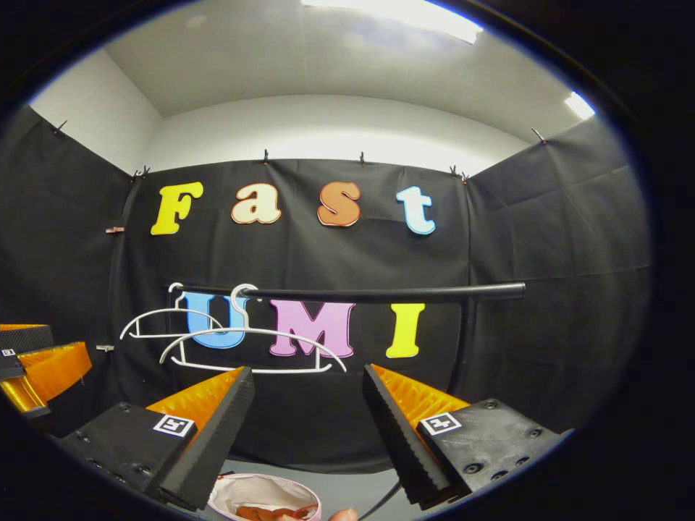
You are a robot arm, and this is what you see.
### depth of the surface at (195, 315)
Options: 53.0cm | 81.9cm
81.9cm

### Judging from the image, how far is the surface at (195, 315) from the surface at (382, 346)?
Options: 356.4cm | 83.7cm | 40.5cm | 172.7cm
83.7cm

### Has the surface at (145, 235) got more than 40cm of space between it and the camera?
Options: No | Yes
Yes

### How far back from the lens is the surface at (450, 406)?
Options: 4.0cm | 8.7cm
8.7cm

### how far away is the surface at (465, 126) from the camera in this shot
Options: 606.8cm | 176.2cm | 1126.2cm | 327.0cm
176.2cm

